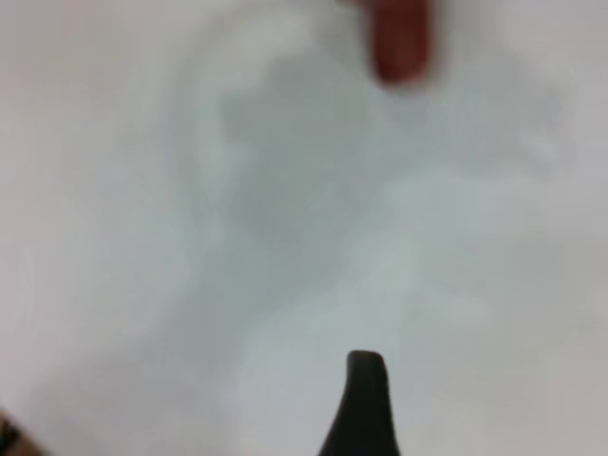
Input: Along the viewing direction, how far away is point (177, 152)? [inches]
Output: About 11.3 in.
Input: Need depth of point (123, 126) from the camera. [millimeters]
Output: About 280 mm.
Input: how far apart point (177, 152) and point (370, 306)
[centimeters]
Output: About 14.3 cm.
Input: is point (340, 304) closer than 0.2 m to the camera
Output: No.
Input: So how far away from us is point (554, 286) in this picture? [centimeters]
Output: About 34.5 cm.
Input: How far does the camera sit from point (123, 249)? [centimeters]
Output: About 31.1 cm.
